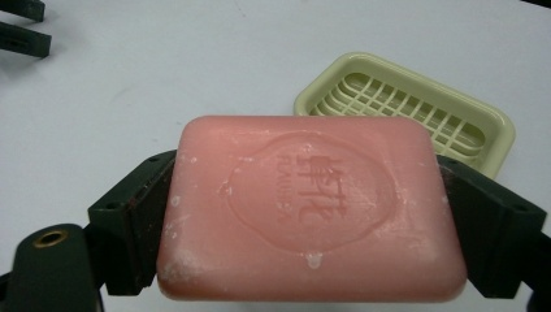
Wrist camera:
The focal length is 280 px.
How far is the dish at <498, 138> from me, looking through this camera?
(1) 17 centimetres
(2) 24 centimetres
=> (1) 17 centimetres
For this photo, is the pink soap at <309, 209> or the point at <255, 73> closer to the camera?
(1) the point at <255, 73>
(2) the pink soap at <309, 209>
=> (2) the pink soap at <309, 209>
Is it the point at <504, 233> or the point at <265, 38> that's farther from the camera?
(1) the point at <504, 233>
(2) the point at <265, 38>
=> (2) the point at <265, 38>
How far does the camera sit from the point at <105, 33>?
(1) 62 centimetres
(2) 30 centimetres
=> (2) 30 centimetres
As seen in the photo, which lies farther from the camera: the point at <47, 181> or the point at <124, 50>?
(1) the point at <47, 181>
(2) the point at <124, 50>
=> (2) the point at <124, 50>
What distance is there between the dish at <498, 138> and the pink soap at <309, 209>?
(1) 7 centimetres
(2) 10 centimetres
(3) 16 centimetres
=> (3) 16 centimetres
the depth at the point at <332, 77>?
(1) 20 centimetres
(2) 11 centimetres
(3) 36 centimetres
=> (1) 20 centimetres
